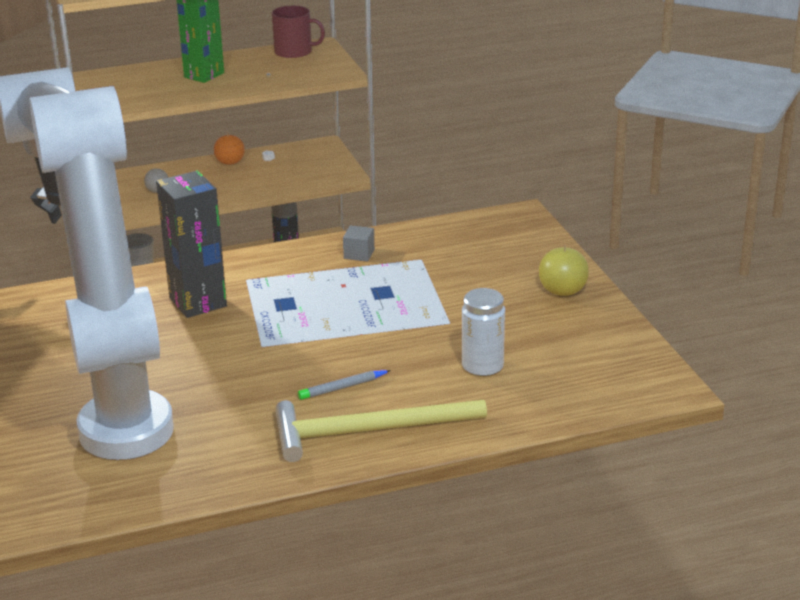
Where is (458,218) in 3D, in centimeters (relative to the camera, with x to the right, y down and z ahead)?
(10.4, -14.5, 260.8)

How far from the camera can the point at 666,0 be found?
421.2cm

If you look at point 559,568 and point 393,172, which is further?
point 393,172

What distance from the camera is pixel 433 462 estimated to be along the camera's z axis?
2.00 meters

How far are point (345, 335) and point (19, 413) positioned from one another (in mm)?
503

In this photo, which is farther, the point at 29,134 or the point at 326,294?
the point at 326,294

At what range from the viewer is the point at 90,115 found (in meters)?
1.89

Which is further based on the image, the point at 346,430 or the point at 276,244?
the point at 276,244

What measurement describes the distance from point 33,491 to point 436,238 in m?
0.88

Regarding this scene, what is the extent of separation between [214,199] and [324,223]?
7.025 ft

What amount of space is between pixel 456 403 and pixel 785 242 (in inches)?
95.67

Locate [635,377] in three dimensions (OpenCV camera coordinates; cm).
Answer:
(34.7, 11.4, 216.6)

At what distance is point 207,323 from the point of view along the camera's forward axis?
2.32m

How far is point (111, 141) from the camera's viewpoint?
1906 millimetres

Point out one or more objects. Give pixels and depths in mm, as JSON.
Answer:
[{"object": "hammer", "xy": [366, 422], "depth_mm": 2046}, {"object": "jar", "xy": [483, 332], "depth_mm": 2130}]

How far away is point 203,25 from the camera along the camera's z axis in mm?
3233

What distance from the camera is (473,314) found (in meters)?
2.13

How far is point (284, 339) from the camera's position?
2272mm
